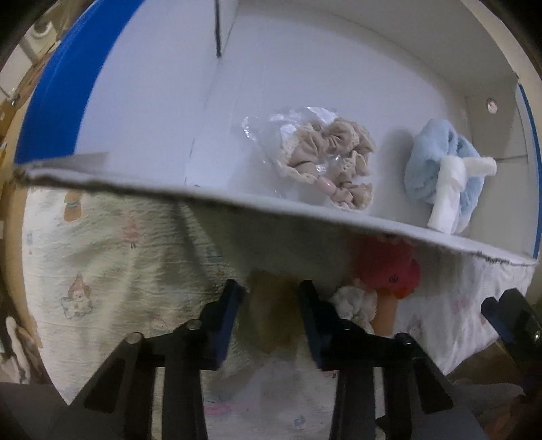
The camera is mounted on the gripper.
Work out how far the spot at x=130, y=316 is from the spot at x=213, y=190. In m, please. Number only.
0.101
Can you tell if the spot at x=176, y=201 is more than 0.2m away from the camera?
No
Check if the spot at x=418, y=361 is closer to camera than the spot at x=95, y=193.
Yes
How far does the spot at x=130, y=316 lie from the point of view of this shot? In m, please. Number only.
0.106
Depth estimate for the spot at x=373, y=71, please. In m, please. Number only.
0.135
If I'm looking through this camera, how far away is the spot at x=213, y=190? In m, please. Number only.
0.128
